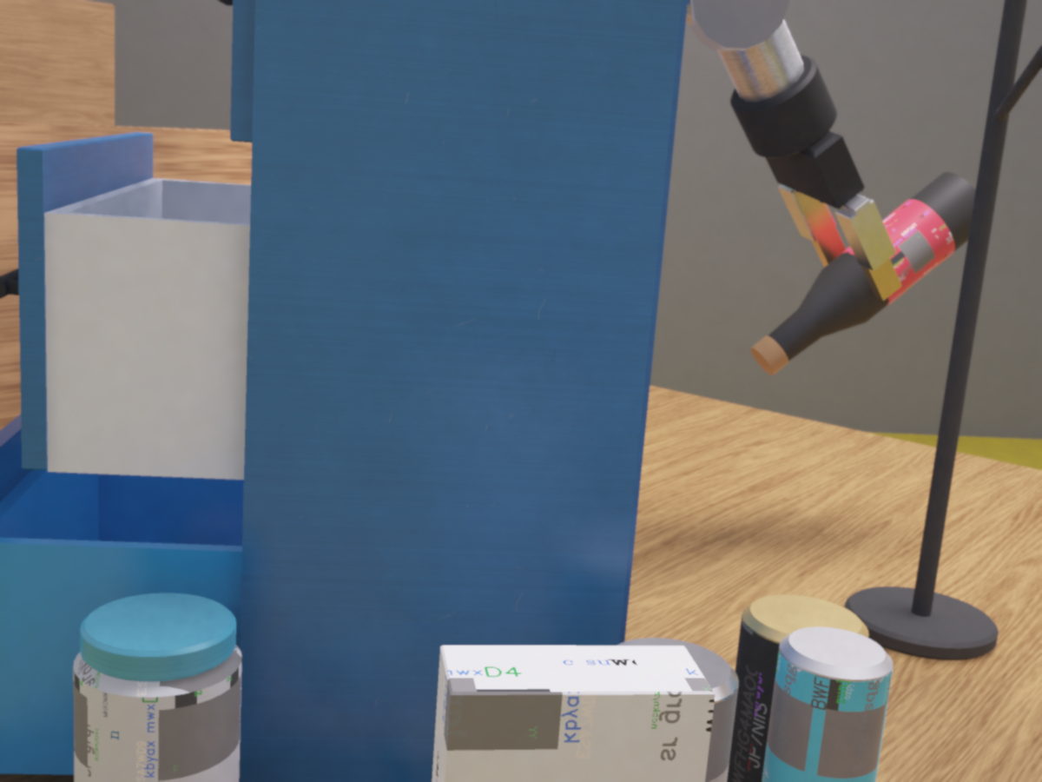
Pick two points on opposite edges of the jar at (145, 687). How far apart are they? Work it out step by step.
True size ≈ 7.5 cm
Endpoints: (74, 687), (240, 687)
Size in pixels = 240 - 74 = 166 px
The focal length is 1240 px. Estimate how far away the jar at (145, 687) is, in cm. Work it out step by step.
Depth = focal length × true size / size in pixels = 1240 × 7.5 / 166 = 56.0 cm
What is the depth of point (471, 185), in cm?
60.3
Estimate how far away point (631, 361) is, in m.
0.630
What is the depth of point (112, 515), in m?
0.903
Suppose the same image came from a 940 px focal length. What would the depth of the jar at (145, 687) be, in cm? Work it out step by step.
Depth = focal length × true size / size in pixels = 940 × 7.5 / 166 = 42.5 cm
